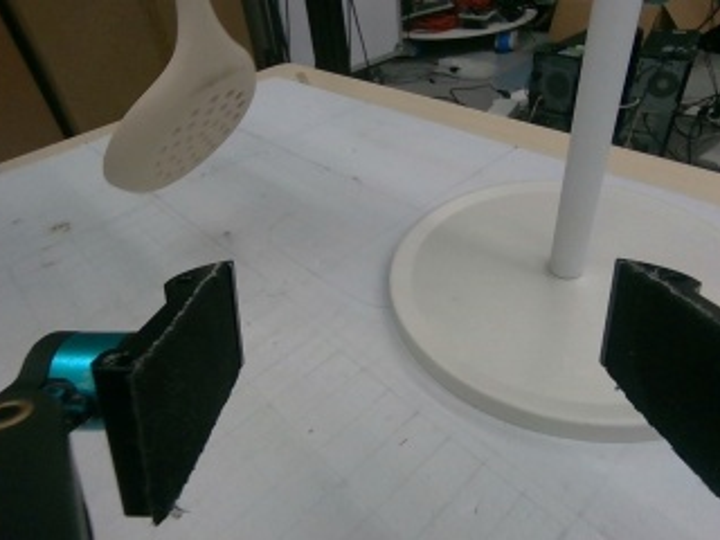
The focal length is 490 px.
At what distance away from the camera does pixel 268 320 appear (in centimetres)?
29.6

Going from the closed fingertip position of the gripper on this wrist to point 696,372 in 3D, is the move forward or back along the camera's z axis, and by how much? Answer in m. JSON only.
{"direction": "back", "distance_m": 0.036}

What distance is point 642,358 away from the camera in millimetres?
90

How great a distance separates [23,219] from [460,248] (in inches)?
15.05

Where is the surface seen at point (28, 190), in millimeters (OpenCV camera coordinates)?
(-322, -78, 479)

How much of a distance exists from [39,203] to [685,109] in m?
2.15

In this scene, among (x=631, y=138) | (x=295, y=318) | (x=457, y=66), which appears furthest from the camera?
(x=457, y=66)

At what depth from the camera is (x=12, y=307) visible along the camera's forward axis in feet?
1.10

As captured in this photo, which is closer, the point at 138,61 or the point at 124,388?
the point at 124,388

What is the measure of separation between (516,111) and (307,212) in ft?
5.49

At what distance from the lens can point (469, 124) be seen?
0.49 m

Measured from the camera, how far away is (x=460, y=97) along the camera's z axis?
2260 millimetres

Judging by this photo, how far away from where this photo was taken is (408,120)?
0.50 m

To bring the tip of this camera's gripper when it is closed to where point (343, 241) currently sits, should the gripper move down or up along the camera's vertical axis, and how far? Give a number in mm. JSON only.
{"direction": "up", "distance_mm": 26}

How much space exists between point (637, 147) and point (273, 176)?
156.5 centimetres

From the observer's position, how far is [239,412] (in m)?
0.25

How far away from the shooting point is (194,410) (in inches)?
3.35

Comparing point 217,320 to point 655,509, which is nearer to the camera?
point 217,320

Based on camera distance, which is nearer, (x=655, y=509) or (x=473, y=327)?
(x=655, y=509)

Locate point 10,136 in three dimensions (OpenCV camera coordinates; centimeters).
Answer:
(-103.5, -39.7, 145.9)

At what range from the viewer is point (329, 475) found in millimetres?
214

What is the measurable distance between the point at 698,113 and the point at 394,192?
1945 millimetres

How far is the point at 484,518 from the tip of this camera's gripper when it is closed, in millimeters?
128

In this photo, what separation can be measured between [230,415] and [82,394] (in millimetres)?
181

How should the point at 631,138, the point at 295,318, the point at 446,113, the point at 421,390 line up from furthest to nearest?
1. the point at 631,138
2. the point at 446,113
3. the point at 295,318
4. the point at 421,390

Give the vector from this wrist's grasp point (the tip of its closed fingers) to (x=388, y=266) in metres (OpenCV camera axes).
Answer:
(0.007, -0.009, 0.210)

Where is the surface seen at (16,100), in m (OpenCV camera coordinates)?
(-1.001, -0.497, 1.439)
